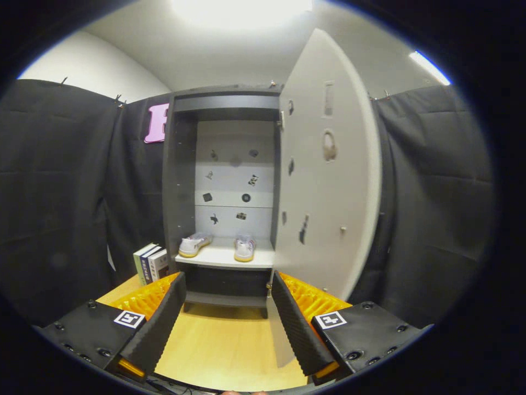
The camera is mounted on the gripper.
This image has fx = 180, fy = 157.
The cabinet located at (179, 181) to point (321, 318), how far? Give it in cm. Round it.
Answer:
61 centimetres
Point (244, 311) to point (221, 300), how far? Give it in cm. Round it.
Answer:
16 centimetres
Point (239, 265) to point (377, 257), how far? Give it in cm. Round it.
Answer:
86 centimetres
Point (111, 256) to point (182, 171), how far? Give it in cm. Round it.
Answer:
89 centimetres
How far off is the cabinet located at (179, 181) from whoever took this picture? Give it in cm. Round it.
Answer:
57 centimetres
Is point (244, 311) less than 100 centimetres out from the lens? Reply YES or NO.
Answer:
YES
